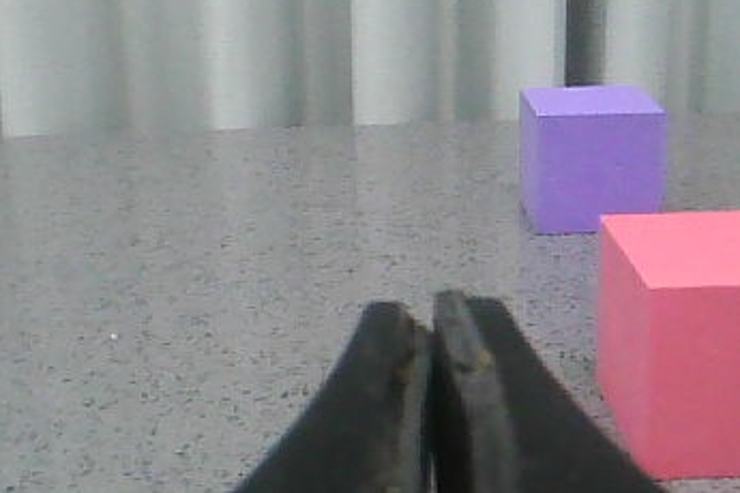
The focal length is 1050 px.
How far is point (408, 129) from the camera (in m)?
0.715
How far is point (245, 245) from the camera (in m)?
0.502
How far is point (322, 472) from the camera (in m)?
0.077
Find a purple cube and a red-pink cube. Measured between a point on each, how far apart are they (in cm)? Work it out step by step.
Purple cube: at (593, 155), depth: about 50.1 cm
Red-pink cube: at (728, 337), depth: about 29.9 cm
Gap in the image plane: about 4.7 cm
Depth gap = 50.1 - 29.9 = 20.2 cm
Straight-line distance = sqrt(gap in the image plane^2 + depth gap^2) = sqrt(4.7^2 + 20.2^2) = 20.7 cm
